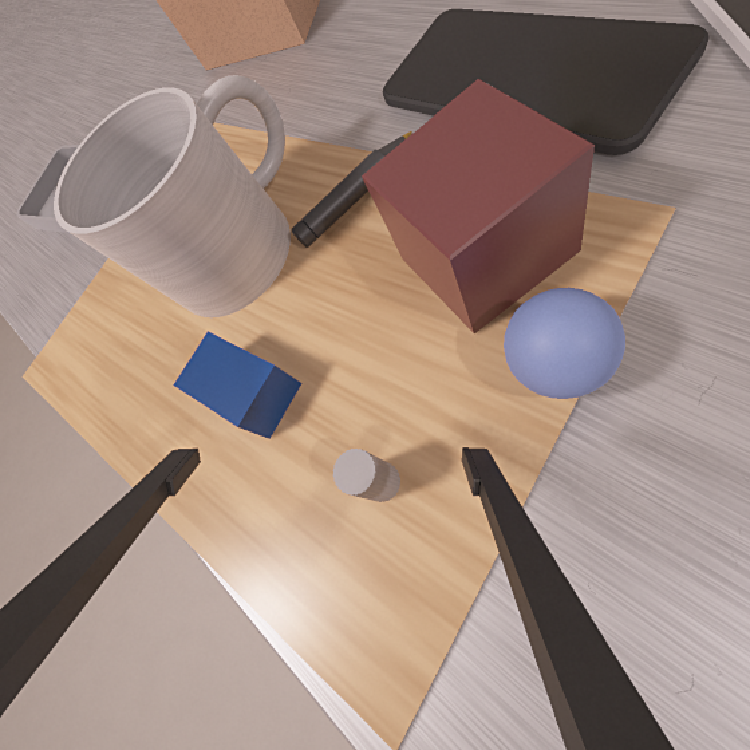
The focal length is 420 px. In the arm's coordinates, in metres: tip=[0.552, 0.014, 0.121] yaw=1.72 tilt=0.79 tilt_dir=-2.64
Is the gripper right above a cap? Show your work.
Cap: pixel (366, 476)
Spot straight below the gripper: (402, 483)
Gap right in the image: about -0.004 m
Gap up in the image: about 0.000 m
Image right, in the arm's axes = (cos(yaw), sin(yaw)) = (cos(1.72), sin(1.72)) = (-0.149, 0.989)
Image up, in the arm's axes = (-sin(yaw), cos(yaw)) = (-0.989, -0.149)
Move = gap right * image right + gap up * image up = -0.004 * (-0.149, 0.989) + 0.000 * (-0.989, -0.149) = (0.001, -0.004) m
New position = tip + move = (0.552, 0.014) + (0.001, -0.004) = (0.553, 0.010) m
Length of the move = sqrt(0.001^2 + (-0.004)^2) = 0.004 m
Lined up (within 0.02 m)? 0.004 < 0.02, so yes
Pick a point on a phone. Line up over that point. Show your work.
Phone: pixel (555, 68)
Spot straight below the gripper: (402, 483)
Gap right in the image: about 0.089 m
Gap up in the image: about 0.202 m
Image right, in the arm's axes = (cos(yaw), sin(yaw)) = (cos(1.72), sin(1.72)) = (-0.149, 0.989)
Image up, in the arm's axes = (-sin(yaw), cos(yaw)) = (-0.989, -0.149)
Move = gap right * image right + gap up * image up = 0.089 * (-0.149, 0.989) + 0.202 * (-0.989, -0.149) = (-0.213, 0.058) m
New position = tip + move = (0.552, 0.014) + (-0.213, 0.058) = (0.339, 0.072) m
Length of the move = sqrt((-0.213)^2 + 0.058^2) = 0.221 m
Lined up before the move (within 0.02 m)? 0.221 >= 0.02, so no
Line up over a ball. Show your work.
Ball: pixel (564, 343)
Spot straight below the gripper: (402, 483)
Gap right in the image: about 0.066 m
Gap up in the image: about 0.036 m
Image right, in the arm's axes = (cos(yaw), sin(yaw)) = (cos(1.72), sin(1.72)) = (-0.149, 0.989)
Image up, in the arm's axes = (-sin(yaw), cos(yaw)) = (-0.989, -0.149)
Move = gap right * image right + gap up * image up = 0.066 * (-0.149, 0.989) + 0.036 * (-0.989, -0.149) = (-0.045, 0.060) m
New position = tip + move = (0.552, 0.014) + (-0.045, 0.060) = (0.507, 0.074) m
Length of the move = sqrt((-0.045)^2 + 0.060^2) = 0.075 m
Lined up before the move (within 0.02 m)? 0.075 >= 0.02, so no
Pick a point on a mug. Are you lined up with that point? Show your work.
Mug: pixel (193, 210)
Spot straight below the gripper: (402, 483)
Gap right in the image: about -0.075 m
Gap up in the image: about 0.114 m
Image right, in the arm's axes = (cos(yaw), sin(yaw)) = (cos(1.72), sin(1.72)) = (-0.149, 0.989)
Image up, in the arm's axes = (-sin(yaw), cos(yaw)) = (-0.989, -0.149)
Move = gap right * image right + gap up * image up = -0.075 * (-0.149, 0.989) + 0.114 * (-0.989, -0.149) = (-0.102, -0.091) m
New position = tip + move = (0.552, 0.014) + (-0.102, -0.091) = (0.450, -0.077) m
Length of the move = sqrt((-0.102)^2 + (-0.091)^2) = 0.137 m
Lined up (within 0.02 m)? 0.137 >= 0.02, so no
